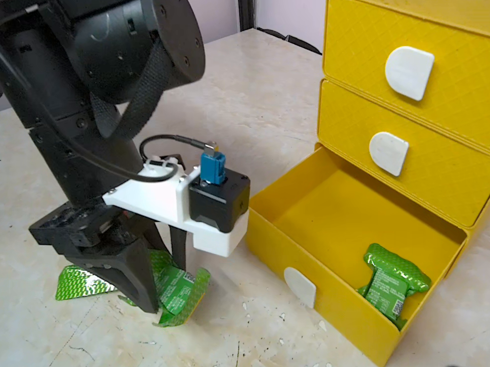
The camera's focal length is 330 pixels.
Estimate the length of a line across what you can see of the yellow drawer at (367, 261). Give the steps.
True span ≈ 19.9 cm
Opposite edges: (262, 190), (424, 300)
Apparent span = √((424 - 262)² + (300 - 190)²) = 196 px
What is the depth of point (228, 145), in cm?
52.1
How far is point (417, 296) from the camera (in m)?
0.341
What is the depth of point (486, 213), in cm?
29.4
